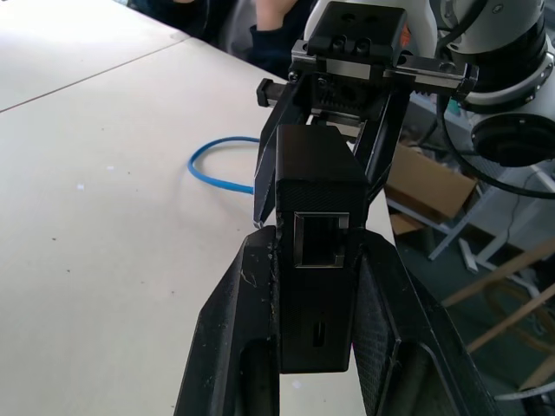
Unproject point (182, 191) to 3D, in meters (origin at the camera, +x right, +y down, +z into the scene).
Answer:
(-0.083, -0.016, 0.298)

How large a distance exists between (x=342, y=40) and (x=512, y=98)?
16.0 cm

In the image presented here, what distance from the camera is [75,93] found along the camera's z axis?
0.35 metres

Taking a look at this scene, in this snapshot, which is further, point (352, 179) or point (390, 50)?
point (390, 50)

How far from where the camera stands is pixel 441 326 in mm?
62

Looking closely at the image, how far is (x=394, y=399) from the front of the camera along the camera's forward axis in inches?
2.51

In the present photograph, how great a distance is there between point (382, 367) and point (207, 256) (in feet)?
0.66

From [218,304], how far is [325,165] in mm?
43

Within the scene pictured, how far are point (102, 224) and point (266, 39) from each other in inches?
24.21

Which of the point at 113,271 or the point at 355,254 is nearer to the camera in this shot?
the point at 355,254

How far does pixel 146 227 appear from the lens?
0.25 metres

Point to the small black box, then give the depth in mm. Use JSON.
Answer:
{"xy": [314, 260], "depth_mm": 82}

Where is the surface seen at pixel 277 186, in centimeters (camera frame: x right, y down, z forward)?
(0.0, -0.5, 7.9)

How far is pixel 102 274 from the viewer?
0.21 metres

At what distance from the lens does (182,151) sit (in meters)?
0.34

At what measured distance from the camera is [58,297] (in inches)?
7.47

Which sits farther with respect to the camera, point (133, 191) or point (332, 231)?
point (133, 191)

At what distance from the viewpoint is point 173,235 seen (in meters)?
0.26
